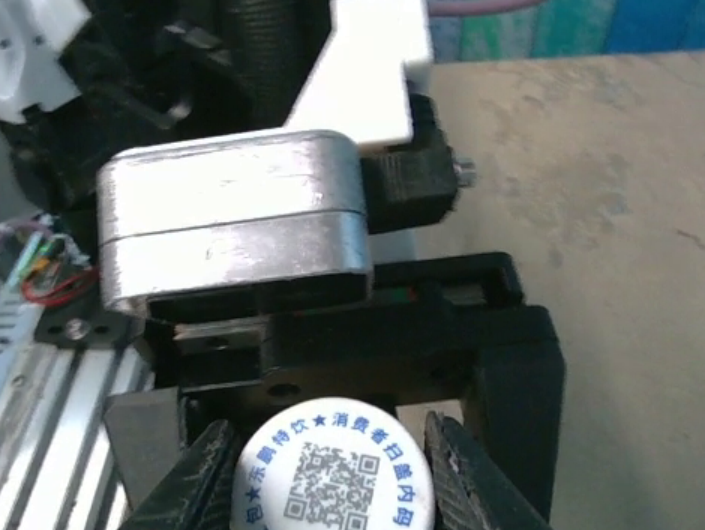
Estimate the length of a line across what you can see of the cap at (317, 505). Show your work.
Real span: about 2.8 cm
Edge pixels: (231, 505), (434, 505)
Span in pixels = 434 - 231 = 203 px
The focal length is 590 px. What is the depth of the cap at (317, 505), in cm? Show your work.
Distance = focal length * real span / span in pixels = 590 * 2.8 / 203 = 8.1 cm
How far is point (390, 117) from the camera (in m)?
0.099
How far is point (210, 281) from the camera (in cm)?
8.4
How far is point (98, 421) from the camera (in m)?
0.375
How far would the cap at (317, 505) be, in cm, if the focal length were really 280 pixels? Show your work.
Distance = focal length * real span / span in pixels = 280 * 2.8 / 203 = 3.9 cm
